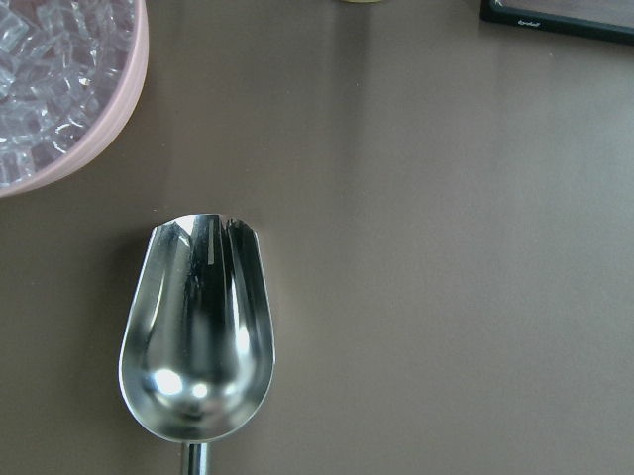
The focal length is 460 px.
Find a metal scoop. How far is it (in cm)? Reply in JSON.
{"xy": [196, 360], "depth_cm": 30.1}
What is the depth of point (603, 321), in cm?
34.1
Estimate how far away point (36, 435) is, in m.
0.319
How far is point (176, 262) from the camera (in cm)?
30.6
